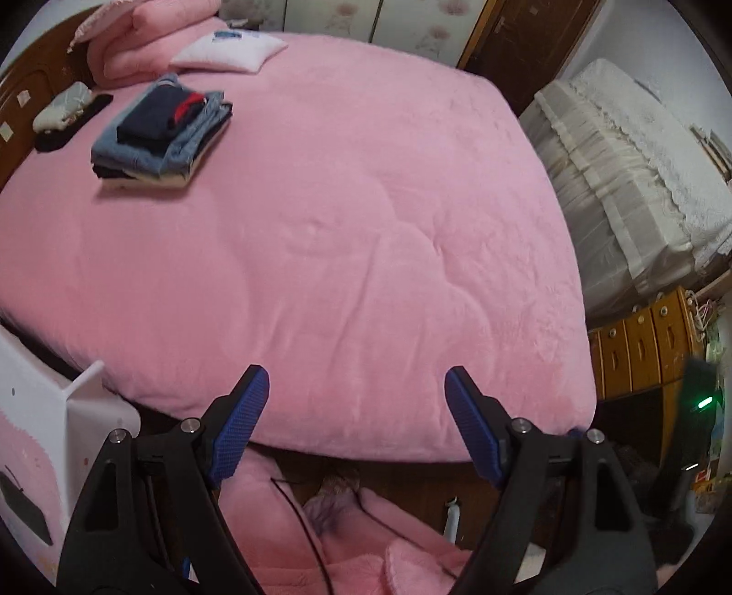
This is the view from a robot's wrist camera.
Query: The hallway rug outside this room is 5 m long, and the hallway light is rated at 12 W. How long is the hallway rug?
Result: 5 m
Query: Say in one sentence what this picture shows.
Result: A bedroom seen from above, with two black and blue gripper fingers in front of a large bed with a pink cover and a stack of folded clothes on it.
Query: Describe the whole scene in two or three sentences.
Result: A large bed with a plush pink cover fills most of the view, with folded clothes, a pale pillow and folded pink bedding towards its far left side. To the right are a piece of furniture draped in white cloth and some wooden drawers, and wardrobe-like panels and a dark brown door are at the back. Two black gripper fingers with blue pads are in the foreground, above someone's pink clothing.
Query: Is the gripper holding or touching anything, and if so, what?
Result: Nothing that can be seen
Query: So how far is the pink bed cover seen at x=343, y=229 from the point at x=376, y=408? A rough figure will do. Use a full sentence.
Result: The direct distance between the pink bed cover seen at x=343, y=229 and the point at x=376, y=408 works out to 14 in.
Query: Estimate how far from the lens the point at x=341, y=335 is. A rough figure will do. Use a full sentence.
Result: The point at x=341, y=335 appears at a camera distance of 19 in.
